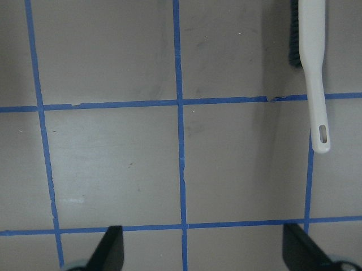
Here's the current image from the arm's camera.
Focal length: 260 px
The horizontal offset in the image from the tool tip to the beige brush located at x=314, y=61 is 7.4 in right.
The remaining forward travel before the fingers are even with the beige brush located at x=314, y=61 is 9.8 in.
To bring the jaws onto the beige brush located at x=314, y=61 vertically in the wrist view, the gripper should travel 5.8 in up.
